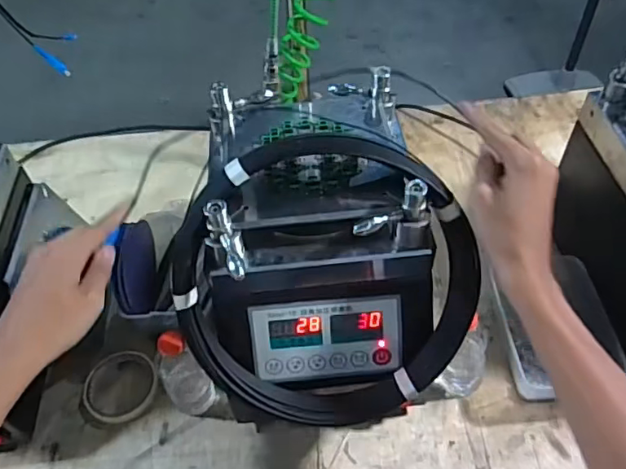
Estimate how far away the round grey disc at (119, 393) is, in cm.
67.6
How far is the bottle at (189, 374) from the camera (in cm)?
62.1
